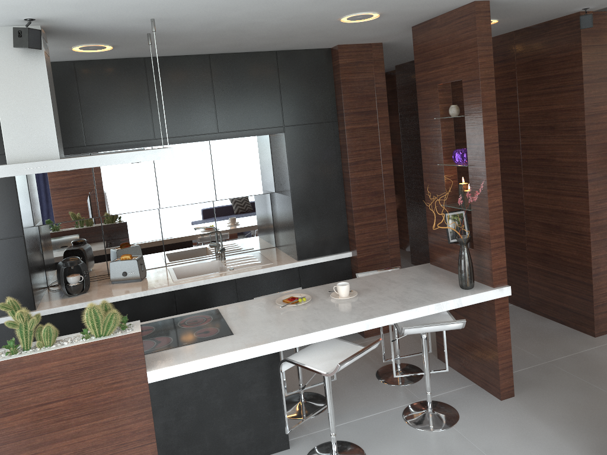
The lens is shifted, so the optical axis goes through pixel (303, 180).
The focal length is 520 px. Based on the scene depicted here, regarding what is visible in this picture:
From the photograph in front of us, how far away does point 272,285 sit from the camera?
4.45 m

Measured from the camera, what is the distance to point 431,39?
363cm

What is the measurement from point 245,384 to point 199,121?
6.78 feet

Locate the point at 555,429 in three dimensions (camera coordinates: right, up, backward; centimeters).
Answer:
(147, -145, -306)

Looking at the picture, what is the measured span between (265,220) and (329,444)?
236 centimetres

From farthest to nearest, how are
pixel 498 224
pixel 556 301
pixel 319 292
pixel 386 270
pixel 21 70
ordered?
1. pixel 556 301
2. pixel 386 270
3. pixel 319 292
4. pixel 498 224
5. pixel 21 70

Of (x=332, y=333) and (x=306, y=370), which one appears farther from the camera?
(x=306, y=370)

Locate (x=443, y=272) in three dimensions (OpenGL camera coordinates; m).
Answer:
(1.01, -0.66, -3.77)

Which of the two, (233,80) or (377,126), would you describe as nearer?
(233,80)

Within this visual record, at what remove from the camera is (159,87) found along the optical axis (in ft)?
13.3

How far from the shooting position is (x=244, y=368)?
9.87ft

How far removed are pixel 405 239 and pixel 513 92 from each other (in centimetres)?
326

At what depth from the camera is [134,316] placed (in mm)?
4090

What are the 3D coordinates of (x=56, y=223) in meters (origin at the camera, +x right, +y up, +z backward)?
(-2.03, -0.35, -4.30)

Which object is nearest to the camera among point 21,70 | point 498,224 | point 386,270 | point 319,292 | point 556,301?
point 21,70

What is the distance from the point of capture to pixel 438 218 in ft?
12.6

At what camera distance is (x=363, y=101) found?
447cm

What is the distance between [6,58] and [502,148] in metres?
4.08

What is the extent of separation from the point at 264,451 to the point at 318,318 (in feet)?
2.75

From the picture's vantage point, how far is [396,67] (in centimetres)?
653

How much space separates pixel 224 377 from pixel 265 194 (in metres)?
2.15

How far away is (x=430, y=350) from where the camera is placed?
373 centimetres

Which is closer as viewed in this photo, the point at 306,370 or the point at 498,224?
the point at 498,224
